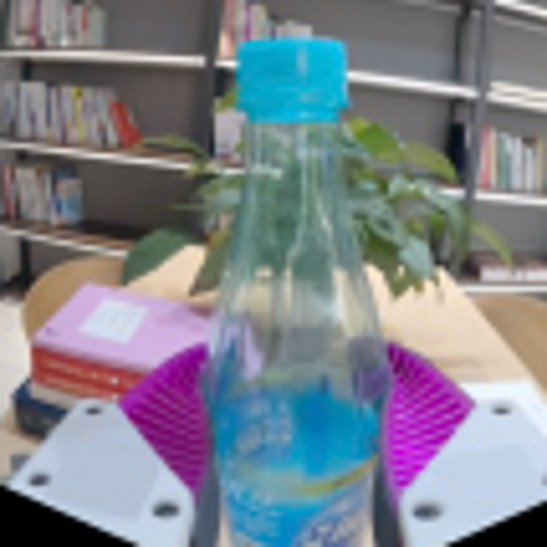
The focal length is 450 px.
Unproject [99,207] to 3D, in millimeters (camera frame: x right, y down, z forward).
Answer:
(-882, -301, 2135)

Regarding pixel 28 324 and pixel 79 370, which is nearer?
pixel 79 370

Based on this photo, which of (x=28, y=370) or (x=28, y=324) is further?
(x=28, y=370)

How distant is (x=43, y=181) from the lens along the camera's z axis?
6.202 feet

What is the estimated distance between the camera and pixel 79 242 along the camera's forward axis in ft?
6.093

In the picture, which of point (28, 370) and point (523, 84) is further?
point (523, 84)

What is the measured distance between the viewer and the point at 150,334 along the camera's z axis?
425mm

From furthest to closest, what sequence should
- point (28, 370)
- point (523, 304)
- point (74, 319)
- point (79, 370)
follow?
point (28, 370), point (523, 304), point (74, 319), point (79, 370)

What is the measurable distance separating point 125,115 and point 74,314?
1634 mm

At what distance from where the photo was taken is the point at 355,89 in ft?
6.062

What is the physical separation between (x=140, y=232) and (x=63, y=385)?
5.752ft

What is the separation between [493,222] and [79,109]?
206.8 cm

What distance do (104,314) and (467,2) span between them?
189.1cm

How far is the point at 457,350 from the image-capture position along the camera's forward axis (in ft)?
2.221

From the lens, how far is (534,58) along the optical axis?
1724 millimetres

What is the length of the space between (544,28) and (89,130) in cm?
222.8

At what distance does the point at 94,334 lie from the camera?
405 mm

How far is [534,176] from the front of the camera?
1.790 metres

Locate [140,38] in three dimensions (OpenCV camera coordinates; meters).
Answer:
(-0.640, -1.057, 1.806)

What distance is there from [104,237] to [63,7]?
107.2 centimetres

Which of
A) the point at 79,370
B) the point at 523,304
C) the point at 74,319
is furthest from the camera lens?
the point at 523,304

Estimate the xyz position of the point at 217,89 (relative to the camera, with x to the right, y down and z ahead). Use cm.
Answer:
(-23.9, -74.5, 171.8)

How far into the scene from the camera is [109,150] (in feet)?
5.765
